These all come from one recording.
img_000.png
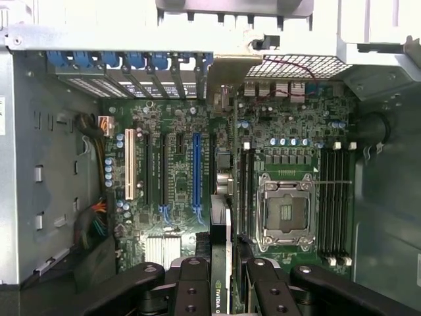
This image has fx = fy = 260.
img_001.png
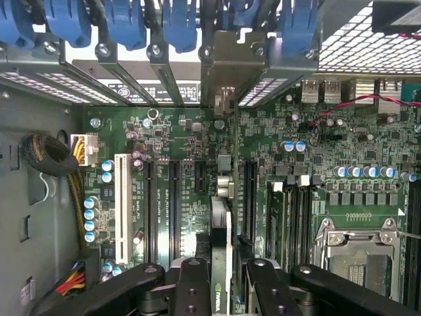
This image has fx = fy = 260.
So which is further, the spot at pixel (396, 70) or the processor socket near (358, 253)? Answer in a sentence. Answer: As for the spot at pixel (396, 70) and the processor socket near (358, 253), the farther away is the processor socket near (358, 253).
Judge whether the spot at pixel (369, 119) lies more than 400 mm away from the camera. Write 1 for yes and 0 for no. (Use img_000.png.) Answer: 0
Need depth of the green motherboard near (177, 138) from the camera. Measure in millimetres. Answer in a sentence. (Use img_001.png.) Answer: The range from the camera to the green motherboard near (177, 138) is 211 mm.
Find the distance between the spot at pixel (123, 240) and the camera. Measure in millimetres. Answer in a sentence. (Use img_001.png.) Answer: Looking through the camera, the spot at pixel (123, 240) is about 202 mm away.
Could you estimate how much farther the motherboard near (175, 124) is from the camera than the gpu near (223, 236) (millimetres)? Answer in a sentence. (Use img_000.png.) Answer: The difference in camera distance, the motherboard near (175, 124) minus the gpu near (223, 236), is 199 mm.
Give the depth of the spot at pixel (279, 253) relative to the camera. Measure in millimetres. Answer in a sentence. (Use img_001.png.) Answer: The distance from the camera to the spot at pixel (279, 253) is 216 mm.
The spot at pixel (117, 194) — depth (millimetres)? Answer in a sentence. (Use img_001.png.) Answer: The spot at pixel (117, 194) lies at roughly 201 mm from the camera.
